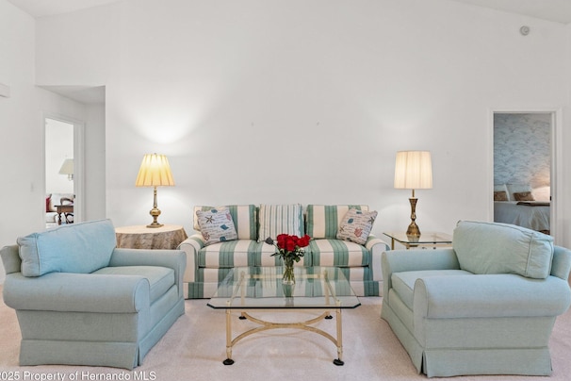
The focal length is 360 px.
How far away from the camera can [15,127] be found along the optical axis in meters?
3.99

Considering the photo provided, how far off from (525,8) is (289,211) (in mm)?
3596

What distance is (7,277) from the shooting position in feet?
6.89

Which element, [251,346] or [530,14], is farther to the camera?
[530,14]

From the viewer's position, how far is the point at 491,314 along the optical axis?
1.93m

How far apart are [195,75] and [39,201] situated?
245 centimetres

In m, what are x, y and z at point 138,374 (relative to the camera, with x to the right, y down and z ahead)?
(-0.83, 1.03, 1.99)

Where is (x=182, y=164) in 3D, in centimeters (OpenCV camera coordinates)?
(-125, -31, 430)

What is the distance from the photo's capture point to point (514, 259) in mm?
2089

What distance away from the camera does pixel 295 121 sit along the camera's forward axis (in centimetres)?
429

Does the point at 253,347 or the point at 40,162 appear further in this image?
the point at 40,162

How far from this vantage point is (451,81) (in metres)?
4.30

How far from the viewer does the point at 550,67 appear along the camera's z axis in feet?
14.1

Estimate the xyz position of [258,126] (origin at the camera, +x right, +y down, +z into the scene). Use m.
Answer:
(-0.32, -0.77, 4.29)

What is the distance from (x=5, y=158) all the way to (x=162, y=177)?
5.53 ft

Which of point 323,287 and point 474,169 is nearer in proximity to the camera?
point 323,287

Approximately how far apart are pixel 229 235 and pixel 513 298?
252cm

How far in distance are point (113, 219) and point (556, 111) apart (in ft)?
18.1

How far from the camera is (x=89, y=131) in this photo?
5268 millimetres

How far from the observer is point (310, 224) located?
388 cm

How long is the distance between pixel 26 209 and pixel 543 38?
646 centimetres
